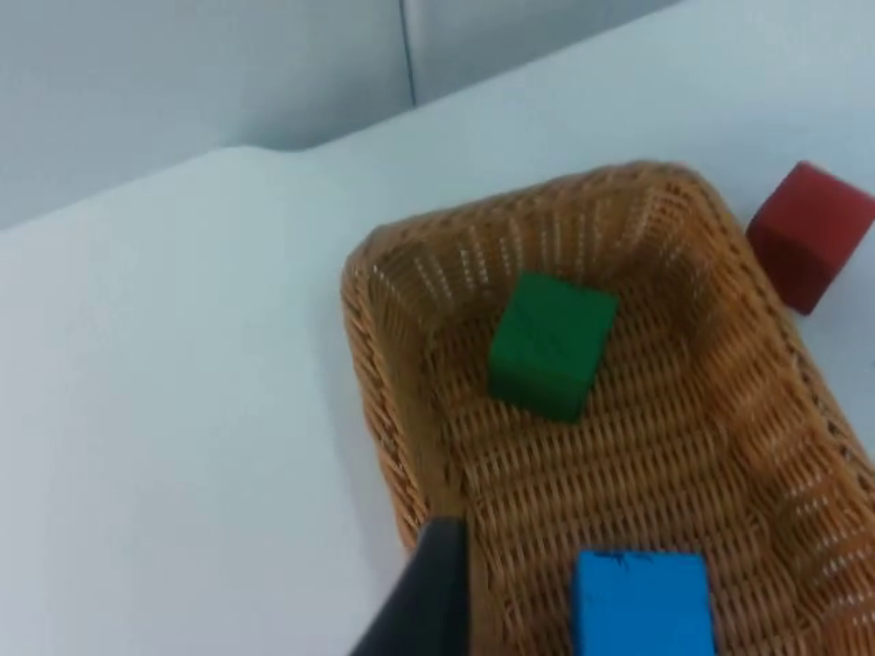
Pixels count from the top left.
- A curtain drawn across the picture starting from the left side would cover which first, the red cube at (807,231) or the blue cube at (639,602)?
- the blue cube
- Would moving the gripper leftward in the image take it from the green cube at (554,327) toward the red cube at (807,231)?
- no
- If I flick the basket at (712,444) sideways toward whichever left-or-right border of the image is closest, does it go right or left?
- right
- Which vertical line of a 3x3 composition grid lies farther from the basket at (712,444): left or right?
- left
